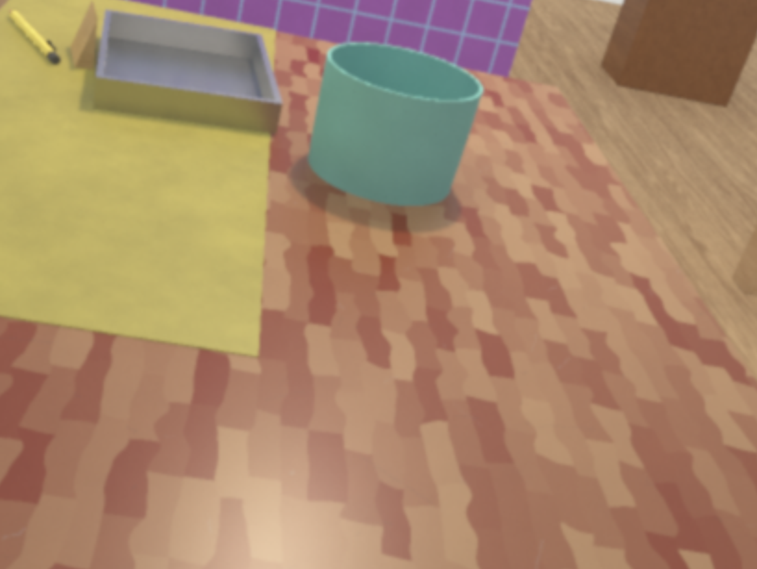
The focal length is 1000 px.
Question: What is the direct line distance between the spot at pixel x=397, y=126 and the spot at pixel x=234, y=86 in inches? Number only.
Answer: 9.9

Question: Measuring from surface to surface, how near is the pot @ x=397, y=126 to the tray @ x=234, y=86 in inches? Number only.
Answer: 1.4

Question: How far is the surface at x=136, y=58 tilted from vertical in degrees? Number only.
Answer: 90

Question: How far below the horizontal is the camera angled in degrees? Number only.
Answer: 28

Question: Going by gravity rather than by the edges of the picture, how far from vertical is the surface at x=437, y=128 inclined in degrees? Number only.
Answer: 1

